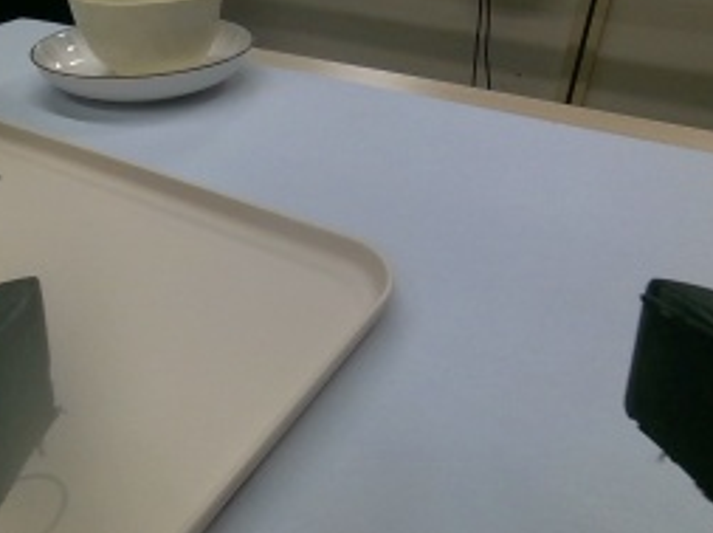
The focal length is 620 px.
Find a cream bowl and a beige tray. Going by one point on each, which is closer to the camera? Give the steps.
Cream bowl: pixel (145, 12), depth ≈ 44.0 cm
Beige tray: pixel (215, 300), depth ≈ 26.8 cm
Depths: 26.8 < 44.0
Closer to the camera: beige tray
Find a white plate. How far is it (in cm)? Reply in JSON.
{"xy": [153, 83], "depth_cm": 44.2}
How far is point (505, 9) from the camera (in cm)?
142.4
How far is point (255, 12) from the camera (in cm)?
181.7
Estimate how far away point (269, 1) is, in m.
1.769
